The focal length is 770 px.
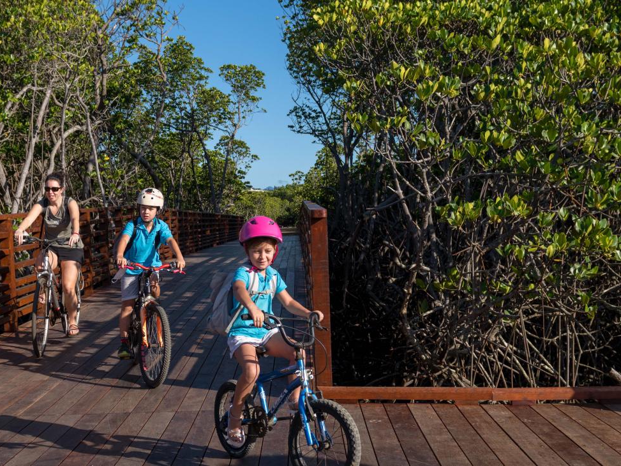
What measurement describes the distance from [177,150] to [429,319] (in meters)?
23.8

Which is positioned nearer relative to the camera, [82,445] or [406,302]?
[82,445]

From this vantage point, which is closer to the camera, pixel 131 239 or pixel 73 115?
pixel 131 239

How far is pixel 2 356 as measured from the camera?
635cm

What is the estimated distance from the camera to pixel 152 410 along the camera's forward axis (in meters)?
4.63

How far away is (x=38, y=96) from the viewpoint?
12.6 metres

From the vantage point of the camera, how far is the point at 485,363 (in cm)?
645

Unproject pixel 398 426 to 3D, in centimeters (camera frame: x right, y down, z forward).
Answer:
(48, 106, 427)

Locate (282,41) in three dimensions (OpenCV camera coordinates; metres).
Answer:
(-0.48, -3.23, 12.99)

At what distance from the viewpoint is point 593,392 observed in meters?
4.90

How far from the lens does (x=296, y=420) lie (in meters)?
3.24

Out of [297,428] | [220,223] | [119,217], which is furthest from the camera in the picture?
[220,223]

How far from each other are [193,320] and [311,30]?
15.6ft

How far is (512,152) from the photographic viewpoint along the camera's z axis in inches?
216

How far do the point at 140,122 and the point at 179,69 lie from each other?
434 cm

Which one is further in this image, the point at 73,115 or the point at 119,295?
the point at 73,115

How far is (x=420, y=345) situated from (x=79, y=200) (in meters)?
11.9

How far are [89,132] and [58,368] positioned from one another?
8.57 metres

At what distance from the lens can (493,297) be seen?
5.46 meters

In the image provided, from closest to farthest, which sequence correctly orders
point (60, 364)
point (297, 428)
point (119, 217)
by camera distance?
point (297, 428) → point (60, 364) → point (119, 217)

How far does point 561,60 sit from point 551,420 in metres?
2.43

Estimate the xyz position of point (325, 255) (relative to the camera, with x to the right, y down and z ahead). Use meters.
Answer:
(0.09, 0.13, 4.64)

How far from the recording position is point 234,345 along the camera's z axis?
3.49 metres
